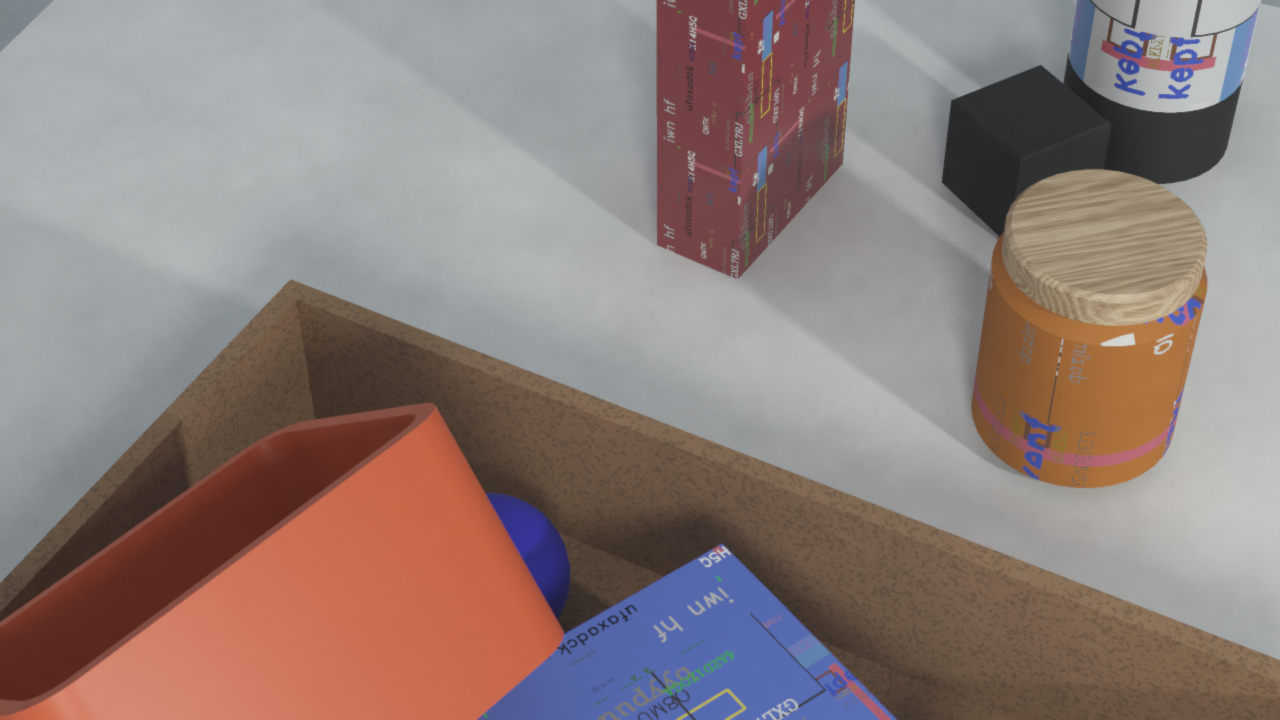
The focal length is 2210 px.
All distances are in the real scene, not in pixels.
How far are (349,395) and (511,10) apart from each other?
0.972 ft

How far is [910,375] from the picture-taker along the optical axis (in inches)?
34.90

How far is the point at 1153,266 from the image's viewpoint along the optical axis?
78.2cm

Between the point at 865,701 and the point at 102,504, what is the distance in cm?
26.3

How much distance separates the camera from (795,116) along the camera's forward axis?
91.1 cm

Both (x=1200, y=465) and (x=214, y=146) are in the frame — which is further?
(x=214, y=146)

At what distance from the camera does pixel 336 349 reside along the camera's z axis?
2.688 ft

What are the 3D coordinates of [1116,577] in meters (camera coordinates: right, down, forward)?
(0.175, 0.080, 0.812)

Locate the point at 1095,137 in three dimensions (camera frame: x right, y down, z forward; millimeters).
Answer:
(190, -93, 925)

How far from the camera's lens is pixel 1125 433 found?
816mm

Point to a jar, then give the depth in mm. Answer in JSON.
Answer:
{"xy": [1089, 328], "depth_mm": 783}

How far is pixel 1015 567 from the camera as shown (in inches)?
28.29

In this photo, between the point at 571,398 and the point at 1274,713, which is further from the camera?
the point at 571,398

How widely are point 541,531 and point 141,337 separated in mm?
234

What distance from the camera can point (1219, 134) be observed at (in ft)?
3.159

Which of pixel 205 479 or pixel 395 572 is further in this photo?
pixel 205 479

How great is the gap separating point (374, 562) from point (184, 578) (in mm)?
103

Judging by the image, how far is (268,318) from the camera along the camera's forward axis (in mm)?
804
